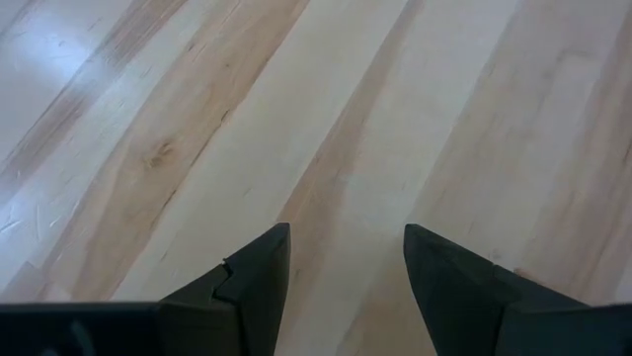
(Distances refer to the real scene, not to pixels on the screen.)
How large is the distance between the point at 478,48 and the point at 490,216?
7.7 cm

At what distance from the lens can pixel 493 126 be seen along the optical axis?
13.6 centimetres

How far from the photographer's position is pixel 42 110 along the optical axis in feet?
0.515

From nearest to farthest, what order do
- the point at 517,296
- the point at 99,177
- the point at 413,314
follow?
the point at 517,296, the point at 413,314, the point at 99,177

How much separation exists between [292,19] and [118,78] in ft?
0.301

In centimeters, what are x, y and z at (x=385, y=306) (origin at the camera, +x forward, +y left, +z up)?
(12.3, -2.6, -4.8)

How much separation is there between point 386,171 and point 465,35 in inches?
2.99

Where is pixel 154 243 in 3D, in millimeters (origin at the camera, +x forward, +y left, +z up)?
(136, 70, -27)

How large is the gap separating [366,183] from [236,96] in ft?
0.240

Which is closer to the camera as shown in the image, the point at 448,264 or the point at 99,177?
the point at 448,264

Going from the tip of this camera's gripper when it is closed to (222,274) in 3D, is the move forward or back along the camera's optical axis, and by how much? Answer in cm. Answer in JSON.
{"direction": "back", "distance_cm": 4.0}

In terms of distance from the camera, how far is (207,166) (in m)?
0.143

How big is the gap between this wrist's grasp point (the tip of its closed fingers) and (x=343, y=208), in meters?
0.025

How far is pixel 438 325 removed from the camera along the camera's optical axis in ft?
0.269

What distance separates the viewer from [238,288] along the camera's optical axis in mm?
64

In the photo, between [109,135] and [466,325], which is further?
[109,135]

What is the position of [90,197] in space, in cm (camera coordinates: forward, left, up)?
(14.4, 10.4, -0.7)

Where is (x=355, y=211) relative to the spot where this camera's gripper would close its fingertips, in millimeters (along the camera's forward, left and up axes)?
(23, -5, 7)

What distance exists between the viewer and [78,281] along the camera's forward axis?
0.443 feet

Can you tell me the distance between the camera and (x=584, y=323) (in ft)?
0.139

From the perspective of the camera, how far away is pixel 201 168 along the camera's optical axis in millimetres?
143

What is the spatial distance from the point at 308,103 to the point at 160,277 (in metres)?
0.098

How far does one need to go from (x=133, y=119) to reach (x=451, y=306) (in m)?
0.154

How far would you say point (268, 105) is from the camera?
0.484ft

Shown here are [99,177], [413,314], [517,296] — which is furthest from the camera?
[99,177]

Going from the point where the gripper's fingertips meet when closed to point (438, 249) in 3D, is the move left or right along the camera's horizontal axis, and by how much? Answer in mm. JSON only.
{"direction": "right", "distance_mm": 22}

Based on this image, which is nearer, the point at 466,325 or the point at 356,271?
the point at 466,325
